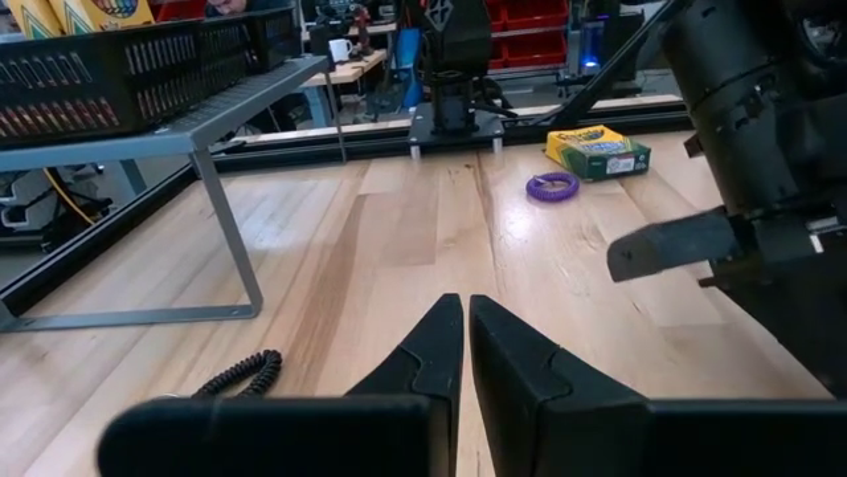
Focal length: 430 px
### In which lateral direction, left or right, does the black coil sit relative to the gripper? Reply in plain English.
For the black coil, it's left.

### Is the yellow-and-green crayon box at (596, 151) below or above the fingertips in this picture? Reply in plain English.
The yellow-and-green crayon box at (596, 151) appears above the fingertips in the picture.

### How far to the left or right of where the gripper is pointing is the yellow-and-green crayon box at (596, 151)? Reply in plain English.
16.5cm right, more or less.

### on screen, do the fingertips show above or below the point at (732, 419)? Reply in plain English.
The fingertips appear above the point at (732, 419) in the 2D image.

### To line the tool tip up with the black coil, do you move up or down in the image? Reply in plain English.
Should be down.

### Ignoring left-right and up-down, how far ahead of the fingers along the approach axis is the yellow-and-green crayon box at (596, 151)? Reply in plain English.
35.6cm forward.

